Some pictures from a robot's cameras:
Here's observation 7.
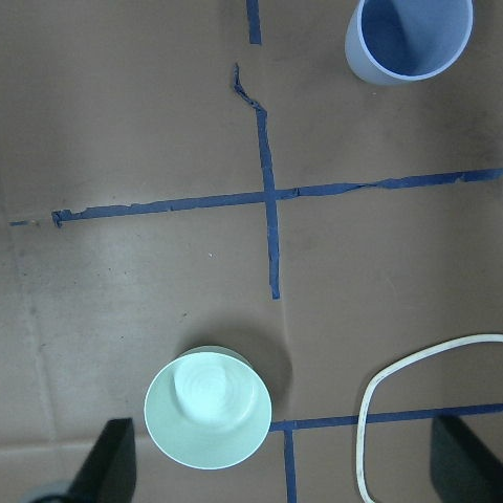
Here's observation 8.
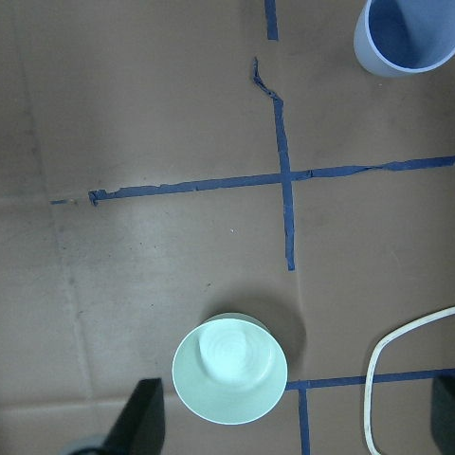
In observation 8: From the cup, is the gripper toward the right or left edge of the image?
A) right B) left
B
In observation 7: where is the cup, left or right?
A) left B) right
B
